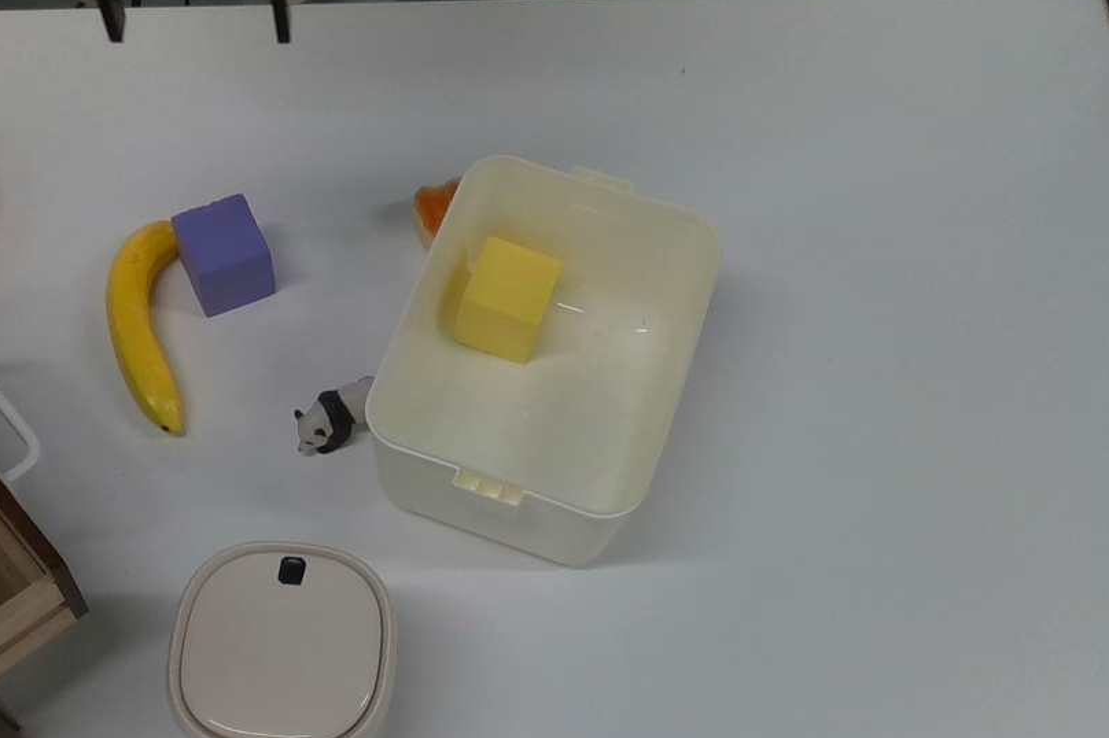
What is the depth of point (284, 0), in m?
0.656
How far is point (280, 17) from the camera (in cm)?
66.1
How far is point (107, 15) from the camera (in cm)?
66.2
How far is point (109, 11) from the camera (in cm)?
65.9
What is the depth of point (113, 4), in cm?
66.3
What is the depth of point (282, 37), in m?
0.675
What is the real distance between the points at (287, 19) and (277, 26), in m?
0.006
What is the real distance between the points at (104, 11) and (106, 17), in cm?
0.4
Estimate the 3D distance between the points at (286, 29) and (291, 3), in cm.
1.8
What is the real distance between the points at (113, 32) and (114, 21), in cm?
0.7
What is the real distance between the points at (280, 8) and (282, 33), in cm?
1.8
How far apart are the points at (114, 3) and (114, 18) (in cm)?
0.8
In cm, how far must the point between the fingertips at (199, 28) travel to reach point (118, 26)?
4.4
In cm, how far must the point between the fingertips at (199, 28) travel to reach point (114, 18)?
4.7
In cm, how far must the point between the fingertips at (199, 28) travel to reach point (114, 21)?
4.7
